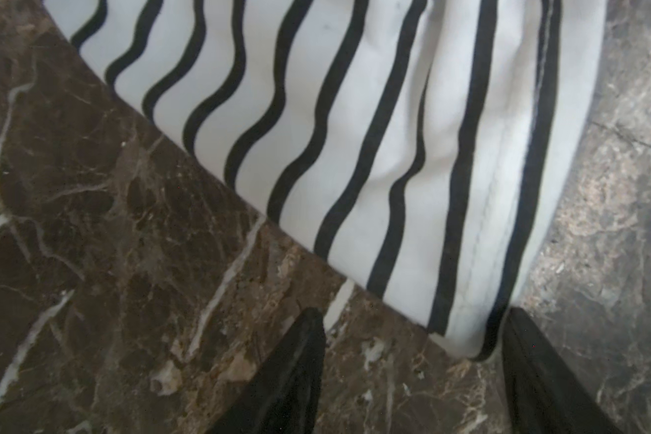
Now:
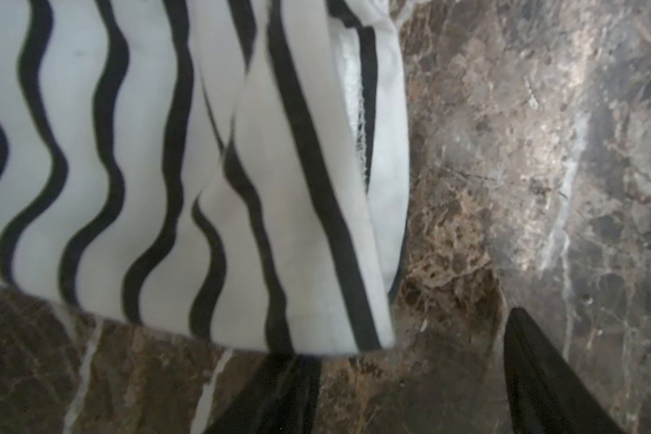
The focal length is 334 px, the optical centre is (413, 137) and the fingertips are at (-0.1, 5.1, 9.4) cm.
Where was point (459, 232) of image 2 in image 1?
[614, 191]
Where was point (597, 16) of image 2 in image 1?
out of view
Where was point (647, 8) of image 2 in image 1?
out of view
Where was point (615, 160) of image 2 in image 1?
out of view
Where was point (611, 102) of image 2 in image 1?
out of view
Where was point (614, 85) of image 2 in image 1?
out of view
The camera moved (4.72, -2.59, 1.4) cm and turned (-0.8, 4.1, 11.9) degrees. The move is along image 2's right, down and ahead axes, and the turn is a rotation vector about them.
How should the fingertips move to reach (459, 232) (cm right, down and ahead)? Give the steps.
Same point in image 1: (614, 191)
Lens distortion: small
Without the rotation = (614, 191) rotated by (0.8, -4.1, -11.9) degrees = (589, 146)
Shift in x = 589 - 459 = 130 px
Pixels from centre = 589 - 413 = 176 px
Depth = (focal length * move right - pixels from centre * move ahead) / shift = (334 * 4.72 - 176 * 1.4) / 130 = (1576.48 - 246.4) / 130 = 1330.08 / 130 = 10.2 cm
Right of the camera ~ 1.4 cm
Down from the camera ~ 2.7 cm
Offset = (right, down, depth) - fingertips = (1.4, 2.7, 10.2) - (-0.1, 5.1, 9.4) = (1.5, -2.4, 0.8) cm
If I closed now, would that point be between the fingertips? no
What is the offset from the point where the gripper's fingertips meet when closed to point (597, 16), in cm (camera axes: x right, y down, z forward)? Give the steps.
Same point in image 1: out of view, so can't triangulate
Depth by eye ~ 9.6 cm
Right of the camera ~ 5.3 cm
Down from the camera ~ -3.3 cm
Offset = (right, down, depth) - fingertips = (5.3, -3.3, 9.6) - (-0.1, 5.1, 9.4) = (5.4, -8.4, 0.2) cm
If I closed now, would that point be between the fingertips? no
